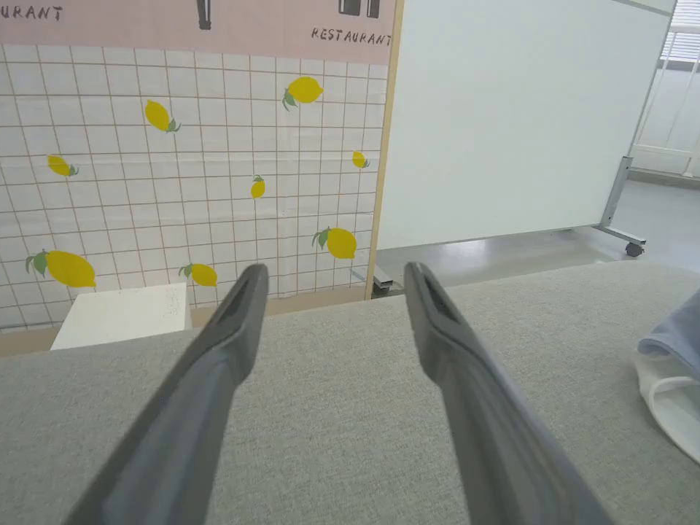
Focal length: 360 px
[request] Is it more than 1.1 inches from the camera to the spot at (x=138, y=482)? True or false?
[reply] True.
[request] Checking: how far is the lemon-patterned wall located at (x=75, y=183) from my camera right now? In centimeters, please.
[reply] 61.3 centimeters.
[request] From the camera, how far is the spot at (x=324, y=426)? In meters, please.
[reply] 0.236 meters.
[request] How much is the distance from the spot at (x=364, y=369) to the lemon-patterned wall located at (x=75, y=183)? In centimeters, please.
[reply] 65.9 centimeters.
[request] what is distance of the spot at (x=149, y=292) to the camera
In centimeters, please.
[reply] 74.2 centimeters.
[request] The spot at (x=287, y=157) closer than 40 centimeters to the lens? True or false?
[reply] False.
